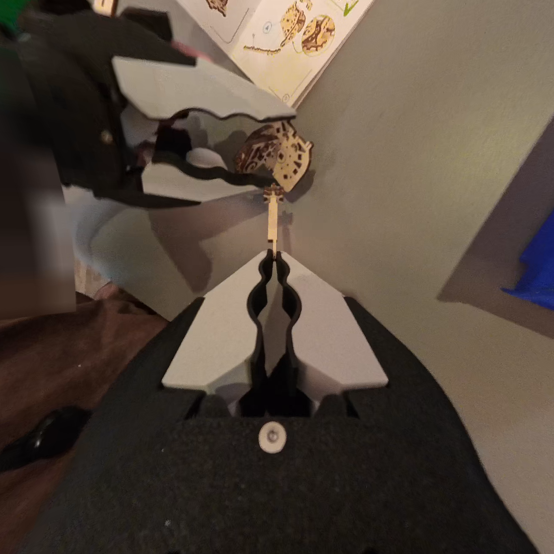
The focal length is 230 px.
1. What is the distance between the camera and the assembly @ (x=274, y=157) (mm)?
Approximately 178 millimeters.
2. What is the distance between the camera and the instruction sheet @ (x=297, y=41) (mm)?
Approximately 187 millimeters.
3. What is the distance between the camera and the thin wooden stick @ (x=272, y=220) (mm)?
Approximately 154 millimeters.
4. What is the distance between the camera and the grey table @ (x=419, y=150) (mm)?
Approximately 161 millimeters.
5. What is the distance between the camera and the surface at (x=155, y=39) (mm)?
Approximately 114 millimeters.
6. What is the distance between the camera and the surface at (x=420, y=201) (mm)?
Approximately 165 millimeters.
